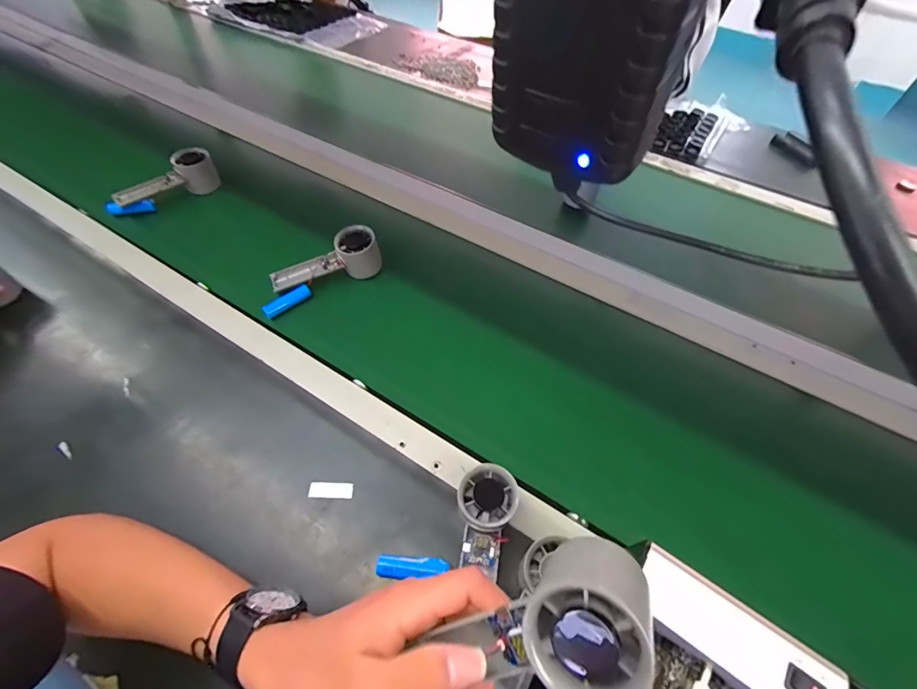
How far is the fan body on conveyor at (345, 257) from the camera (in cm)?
60.4
